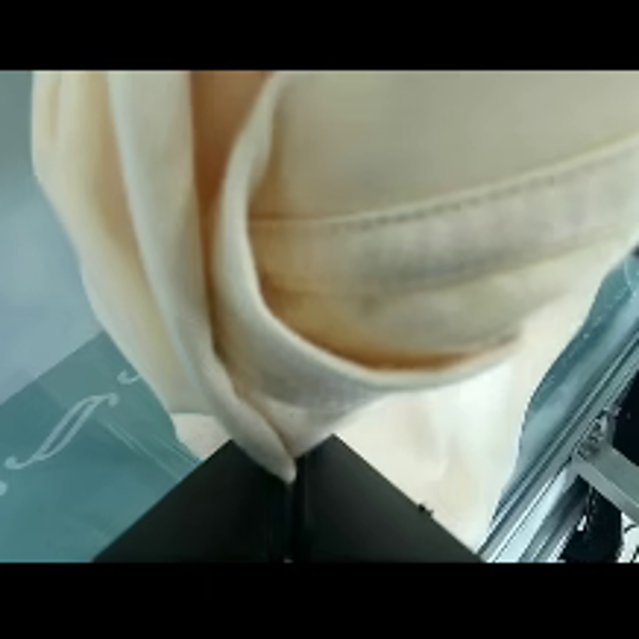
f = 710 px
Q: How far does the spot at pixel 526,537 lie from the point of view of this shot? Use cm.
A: 52.3 cm
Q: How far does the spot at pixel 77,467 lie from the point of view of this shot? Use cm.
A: 18.9 cm
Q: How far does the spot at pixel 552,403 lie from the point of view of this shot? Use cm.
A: 48.7 cm
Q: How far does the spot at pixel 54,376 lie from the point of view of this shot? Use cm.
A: 17.4 cm
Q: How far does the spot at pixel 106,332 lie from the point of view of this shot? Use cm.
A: 18.1 cm
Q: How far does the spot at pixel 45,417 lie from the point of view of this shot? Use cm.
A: 17.6 cm
